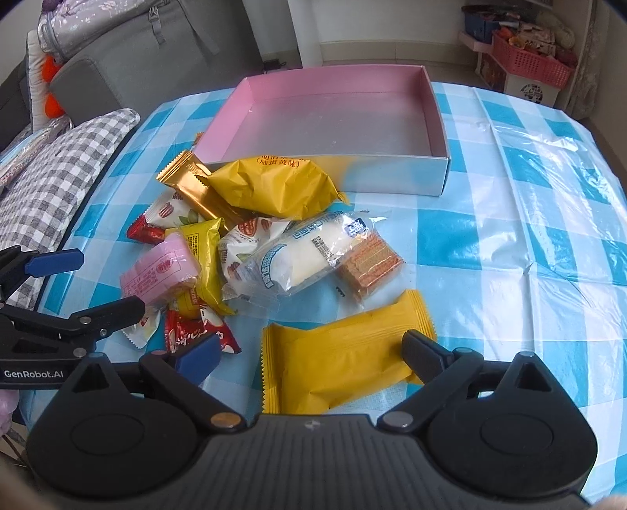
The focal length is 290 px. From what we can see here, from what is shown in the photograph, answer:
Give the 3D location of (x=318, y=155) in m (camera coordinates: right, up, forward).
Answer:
(0.006, 0.092, 0.232)

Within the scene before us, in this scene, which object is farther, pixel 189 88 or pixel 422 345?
pixel 189 88

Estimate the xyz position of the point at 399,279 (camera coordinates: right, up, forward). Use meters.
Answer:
(0.068, -0.010, 0.216)

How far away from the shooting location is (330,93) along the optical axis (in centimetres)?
35.8

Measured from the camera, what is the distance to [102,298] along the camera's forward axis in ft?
0.867

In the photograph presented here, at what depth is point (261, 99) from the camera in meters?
0.383

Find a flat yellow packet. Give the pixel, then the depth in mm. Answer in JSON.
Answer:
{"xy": [341, 353], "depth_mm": 156}

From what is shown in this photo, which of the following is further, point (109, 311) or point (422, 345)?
point (109, 311)

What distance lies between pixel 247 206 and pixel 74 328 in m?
0.154

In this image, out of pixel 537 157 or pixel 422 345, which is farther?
pixel 537 157

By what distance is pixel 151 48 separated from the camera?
44.0 centimetres

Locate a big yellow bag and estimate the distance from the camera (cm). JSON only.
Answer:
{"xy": [274, 188], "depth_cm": 21.4}

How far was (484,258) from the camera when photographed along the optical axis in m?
0.211

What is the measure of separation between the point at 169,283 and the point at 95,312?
0.069 m

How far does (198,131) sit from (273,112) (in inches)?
4.48

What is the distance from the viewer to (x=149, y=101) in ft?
1.611

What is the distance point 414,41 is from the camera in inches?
36.61

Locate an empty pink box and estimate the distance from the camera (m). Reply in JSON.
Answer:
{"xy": [337, 118], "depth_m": 0.329}

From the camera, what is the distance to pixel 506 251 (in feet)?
0.685

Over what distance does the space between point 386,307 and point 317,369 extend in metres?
0.058
